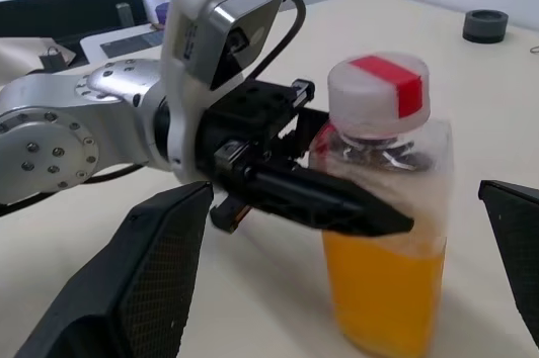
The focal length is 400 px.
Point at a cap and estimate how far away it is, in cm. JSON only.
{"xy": [379, 97], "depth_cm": 13.7}
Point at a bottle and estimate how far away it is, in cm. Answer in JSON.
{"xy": [379, 141], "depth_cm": 14.9}
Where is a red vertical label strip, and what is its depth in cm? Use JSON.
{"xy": [406, 82], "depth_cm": 13.7}
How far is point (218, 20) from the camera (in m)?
0.155
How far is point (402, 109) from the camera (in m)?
0.140
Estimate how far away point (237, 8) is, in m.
0.159
